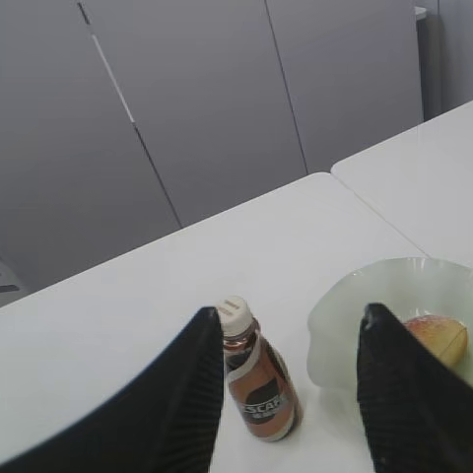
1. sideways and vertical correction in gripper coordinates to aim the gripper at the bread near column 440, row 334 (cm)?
right: 15.2, down: 22.3
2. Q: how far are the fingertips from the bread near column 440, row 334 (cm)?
38.5
